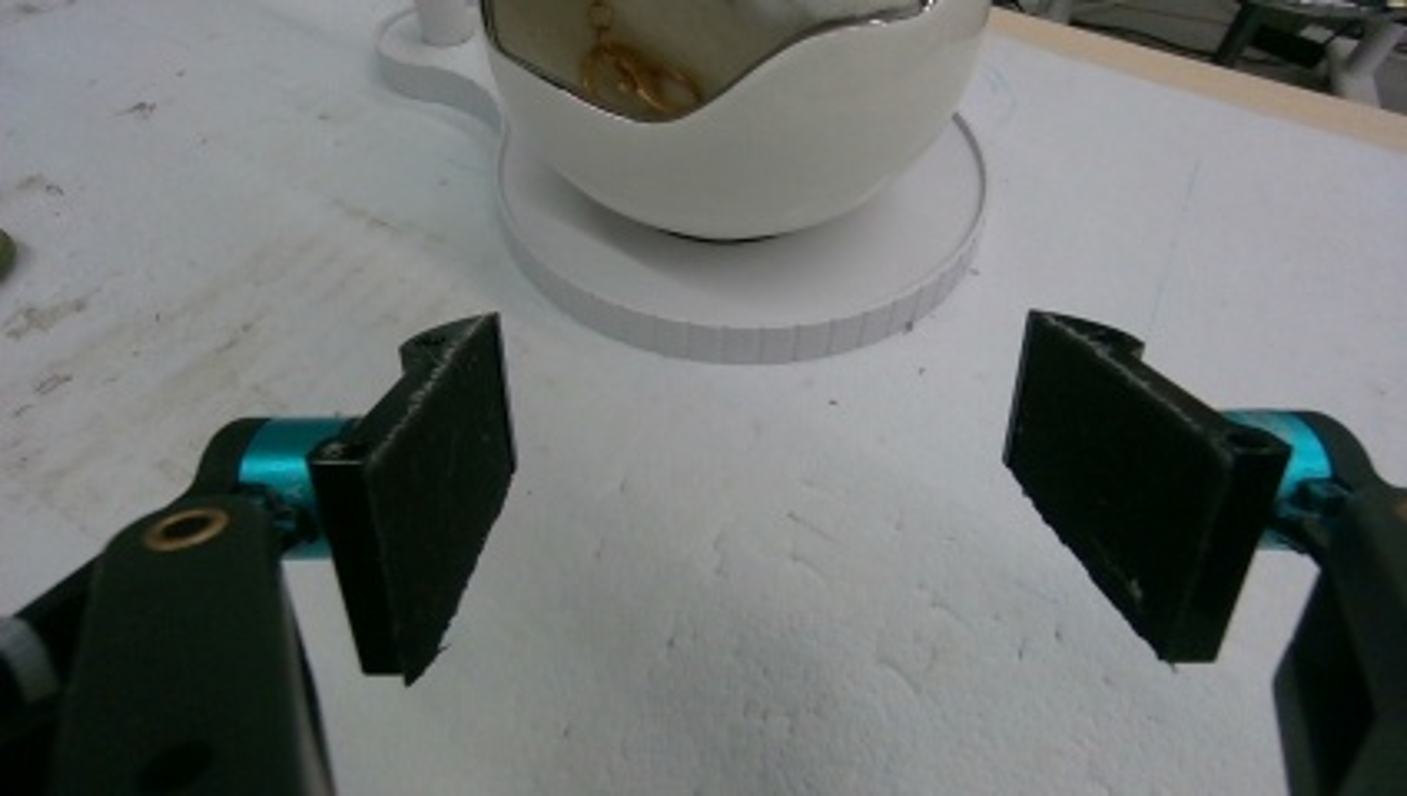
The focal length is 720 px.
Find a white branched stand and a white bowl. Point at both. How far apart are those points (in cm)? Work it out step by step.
White branched stand: pixel (794, 296), depth: about 20.8 cm
White bowl: pixel (798, 140), depth: about 16.4 cm
Offset in the image plane: about 3.0 cm
Depth offset = 20.8 - 16.4 = 4.4 cm
Distance = sqrt(offset in the image plane^2 + depth offset^2) = sqrt(3.0^2 + 4.4^2) = 5.3 cm
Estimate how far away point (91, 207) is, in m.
0.248
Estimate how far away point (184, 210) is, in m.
0.247
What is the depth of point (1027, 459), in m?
0.109
